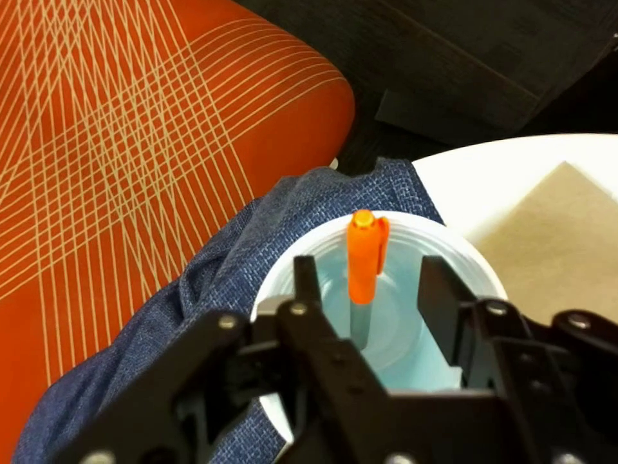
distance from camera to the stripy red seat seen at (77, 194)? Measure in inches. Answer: 22.7 in
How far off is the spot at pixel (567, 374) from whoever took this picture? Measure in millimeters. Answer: 118 mm
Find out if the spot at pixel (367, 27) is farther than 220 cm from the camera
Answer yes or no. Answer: no
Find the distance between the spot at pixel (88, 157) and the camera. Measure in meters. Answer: 0.581 m
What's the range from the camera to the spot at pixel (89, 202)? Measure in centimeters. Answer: 57.5 cm
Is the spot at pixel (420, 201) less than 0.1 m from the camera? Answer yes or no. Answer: no
